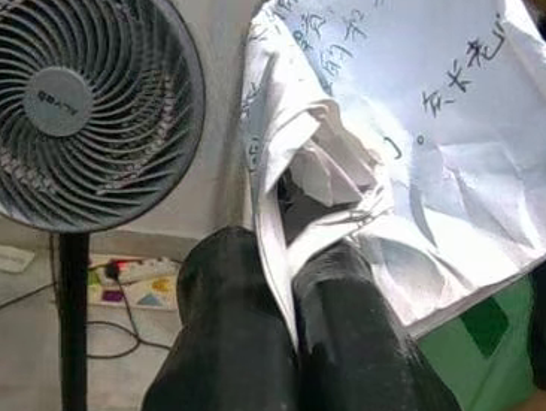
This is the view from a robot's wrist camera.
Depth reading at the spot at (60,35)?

53.5 centimetres.

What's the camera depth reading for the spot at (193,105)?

56.9 centimetres.

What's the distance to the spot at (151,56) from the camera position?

55.2 centimetres.

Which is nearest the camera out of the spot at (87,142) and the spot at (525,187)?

The spot at (525,187).

